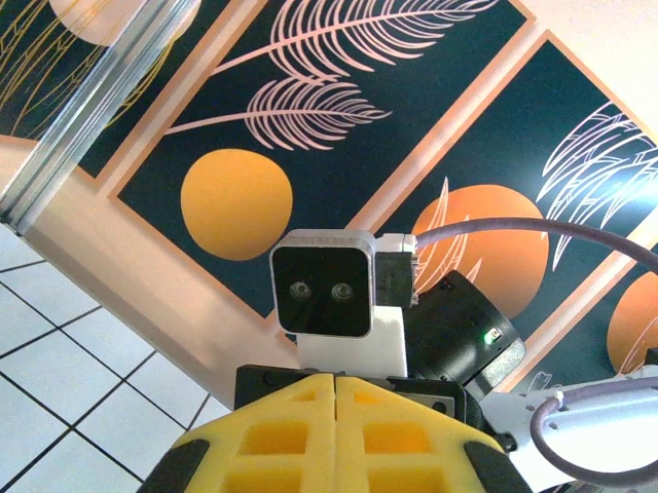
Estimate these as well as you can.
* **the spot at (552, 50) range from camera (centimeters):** 60.1
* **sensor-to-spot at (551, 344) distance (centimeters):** 67.2
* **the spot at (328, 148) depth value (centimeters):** 63.0
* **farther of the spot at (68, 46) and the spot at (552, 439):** spot at (68, 46)
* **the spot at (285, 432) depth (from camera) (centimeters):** 7.2
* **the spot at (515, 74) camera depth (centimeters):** 60.7
